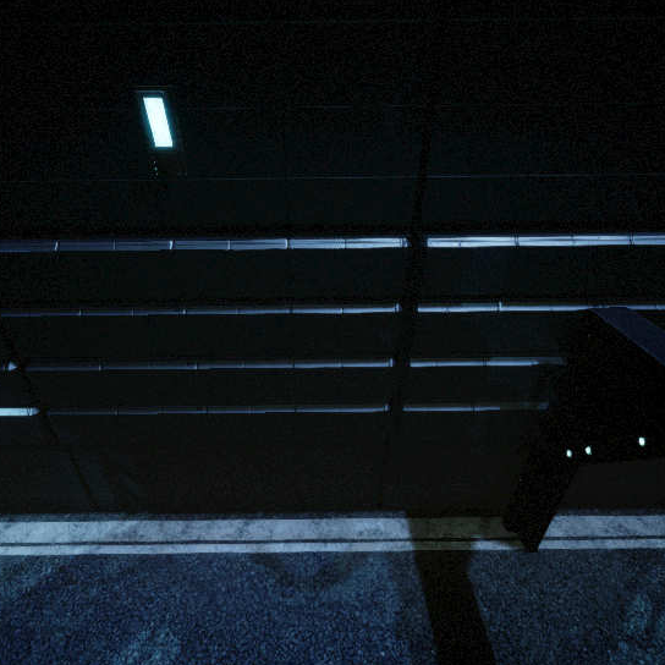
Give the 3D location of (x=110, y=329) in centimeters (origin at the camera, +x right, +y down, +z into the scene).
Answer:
(-326, -4, 558)

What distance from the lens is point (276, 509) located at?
8140 millimetres

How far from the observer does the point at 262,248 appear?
5.11m

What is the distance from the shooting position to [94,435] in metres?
6.61

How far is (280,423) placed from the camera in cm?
665

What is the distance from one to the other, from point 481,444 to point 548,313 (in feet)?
9.44

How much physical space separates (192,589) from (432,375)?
18.8ft

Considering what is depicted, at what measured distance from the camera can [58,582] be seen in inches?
268

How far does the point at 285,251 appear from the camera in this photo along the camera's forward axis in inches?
202

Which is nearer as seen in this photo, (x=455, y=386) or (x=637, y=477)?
(x=455, y=386)

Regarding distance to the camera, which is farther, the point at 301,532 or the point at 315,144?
the point at 301,532

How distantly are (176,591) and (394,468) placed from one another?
4.57 metres

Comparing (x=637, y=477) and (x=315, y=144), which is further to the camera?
(x=637, y=477)

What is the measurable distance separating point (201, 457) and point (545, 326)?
631 centimetres

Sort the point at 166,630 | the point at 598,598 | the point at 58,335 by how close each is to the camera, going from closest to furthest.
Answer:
1. the point at 58,335
2. the point at 166,630
3. the point at 598,598

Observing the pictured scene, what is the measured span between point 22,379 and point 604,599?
1058 centimetres

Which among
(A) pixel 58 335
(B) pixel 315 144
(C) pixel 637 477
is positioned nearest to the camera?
(B) pixel 315 144

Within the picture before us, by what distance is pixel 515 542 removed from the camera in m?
7.82

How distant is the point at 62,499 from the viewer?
7.73 metres

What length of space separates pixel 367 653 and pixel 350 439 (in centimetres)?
333

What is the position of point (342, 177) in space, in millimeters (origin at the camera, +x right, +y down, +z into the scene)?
(118, -1909, 4937)

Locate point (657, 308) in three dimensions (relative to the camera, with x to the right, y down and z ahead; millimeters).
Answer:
(4632, -330, 5851)

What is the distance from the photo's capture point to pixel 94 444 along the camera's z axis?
700cm
